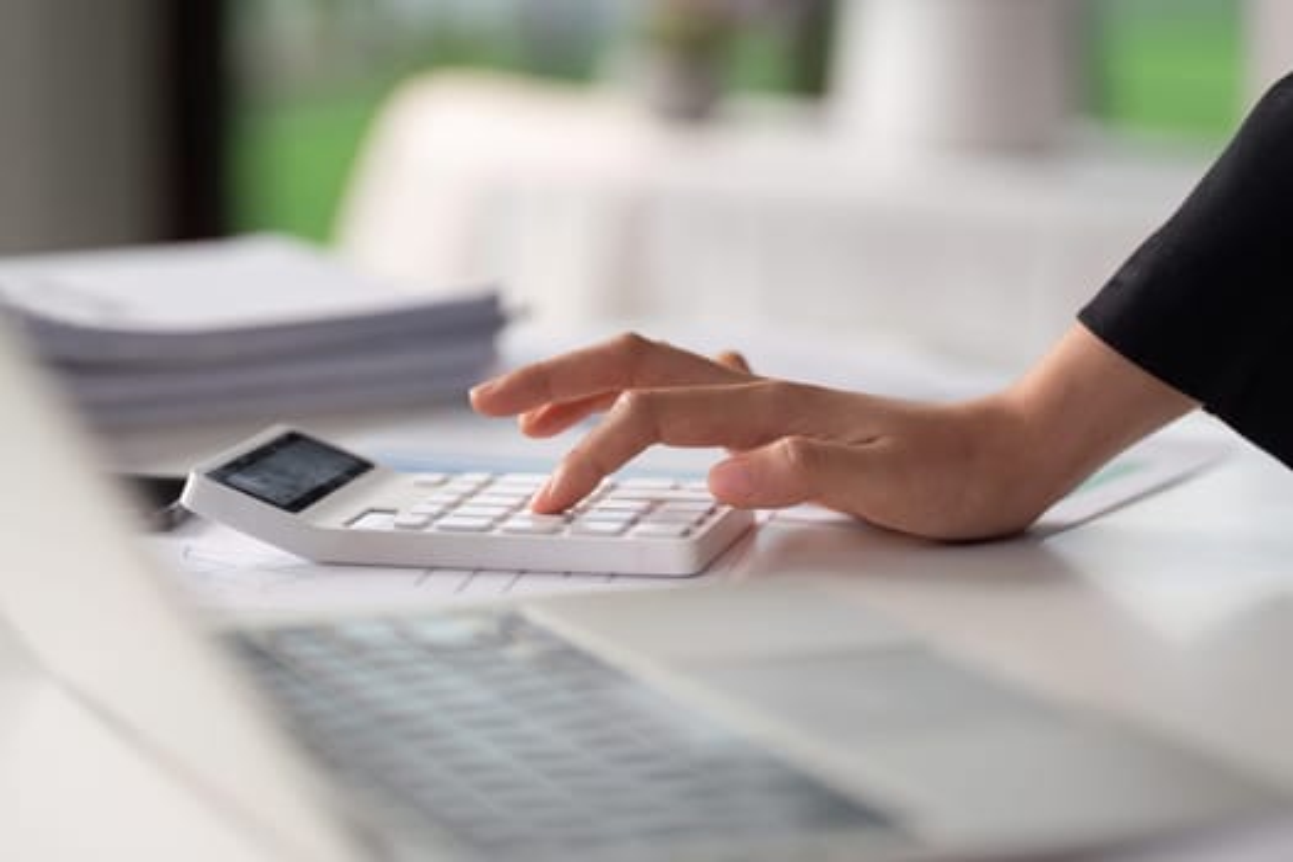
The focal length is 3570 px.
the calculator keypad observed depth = 89.8 centimetres
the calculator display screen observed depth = 92.3 centimetres
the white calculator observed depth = 89.0 centimetres
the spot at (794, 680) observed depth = 73.6 centimetres
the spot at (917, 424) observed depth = 91.9 centimetres
